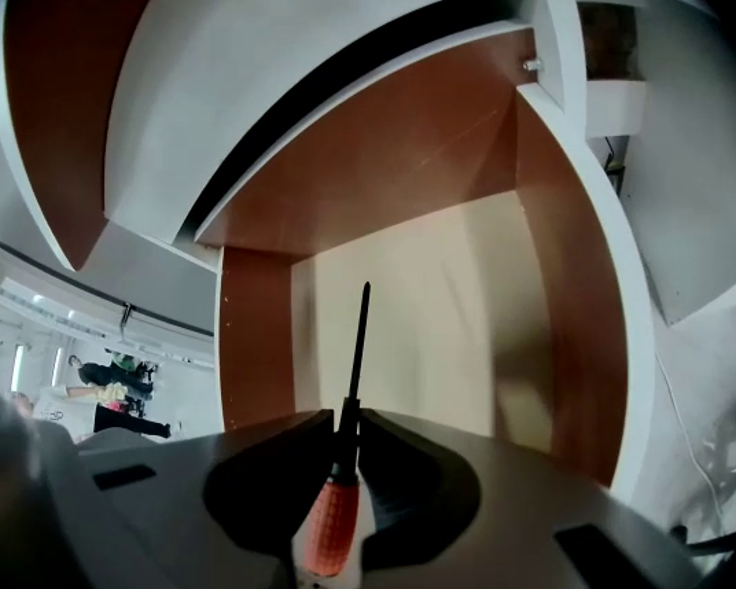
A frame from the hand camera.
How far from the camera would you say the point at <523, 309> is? Its depth is about 14.0 cm.
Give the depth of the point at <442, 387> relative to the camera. Depth: 16.5 cm.
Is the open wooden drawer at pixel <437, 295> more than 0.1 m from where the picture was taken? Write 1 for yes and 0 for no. 1
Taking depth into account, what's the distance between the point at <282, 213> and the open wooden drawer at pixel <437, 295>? Roughly 15.4 cm.
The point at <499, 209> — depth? Approximately 15.6 cm.
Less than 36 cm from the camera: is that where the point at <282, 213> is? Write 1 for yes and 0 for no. 1
